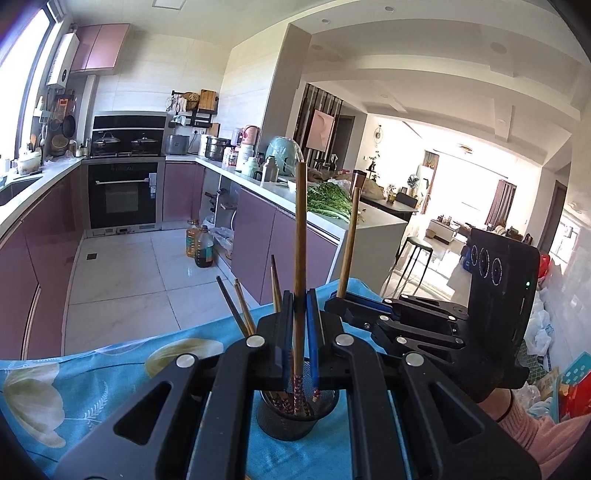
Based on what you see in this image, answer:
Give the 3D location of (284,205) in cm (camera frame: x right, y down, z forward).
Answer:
(-6.2, -15.1, 104.1)

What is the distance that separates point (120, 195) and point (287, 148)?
166.3 cm

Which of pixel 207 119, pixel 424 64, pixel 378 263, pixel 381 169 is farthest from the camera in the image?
pixel 381 169

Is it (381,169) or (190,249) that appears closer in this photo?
(190,249)

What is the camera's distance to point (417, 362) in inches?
2.43

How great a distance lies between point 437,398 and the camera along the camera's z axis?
0.048 metres

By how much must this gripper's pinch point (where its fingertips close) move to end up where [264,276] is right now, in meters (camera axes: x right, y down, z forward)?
(-0.186, 0.183, 1.138)

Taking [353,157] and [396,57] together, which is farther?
[353,157]

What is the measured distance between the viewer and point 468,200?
427.2 centimetres

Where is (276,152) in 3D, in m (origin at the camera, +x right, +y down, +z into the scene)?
(-0.164, -0.664, 1.675)

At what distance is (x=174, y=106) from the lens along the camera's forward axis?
6.694 ft

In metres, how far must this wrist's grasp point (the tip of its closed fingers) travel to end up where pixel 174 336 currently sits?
0.293

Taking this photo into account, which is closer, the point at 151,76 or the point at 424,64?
the point at 424,64

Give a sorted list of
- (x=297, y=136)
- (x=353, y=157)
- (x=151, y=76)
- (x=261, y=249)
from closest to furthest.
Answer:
(x=261, y=249)
(x=151, y=76)
(x=297, y=136)
(x=353, y=157)

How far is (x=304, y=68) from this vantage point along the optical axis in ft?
8.798

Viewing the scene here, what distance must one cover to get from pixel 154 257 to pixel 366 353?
2.049m

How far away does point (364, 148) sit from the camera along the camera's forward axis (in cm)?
442.9

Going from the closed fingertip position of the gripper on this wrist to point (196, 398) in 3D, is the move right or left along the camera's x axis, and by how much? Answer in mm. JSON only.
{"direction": "left", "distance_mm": 33}

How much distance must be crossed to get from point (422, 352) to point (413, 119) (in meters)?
4.713

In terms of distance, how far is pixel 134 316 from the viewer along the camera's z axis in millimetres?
1076

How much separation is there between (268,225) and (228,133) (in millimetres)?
1575

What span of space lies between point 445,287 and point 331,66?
340.9 cm

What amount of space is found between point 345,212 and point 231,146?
148.9 cm

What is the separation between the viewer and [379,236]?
1002 mm

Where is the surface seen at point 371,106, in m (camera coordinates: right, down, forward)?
(1.567, -2.802, 4.070)

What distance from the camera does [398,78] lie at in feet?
6.573

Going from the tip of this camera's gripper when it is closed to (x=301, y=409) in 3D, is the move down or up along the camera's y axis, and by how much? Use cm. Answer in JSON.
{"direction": "down", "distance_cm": 14.2}
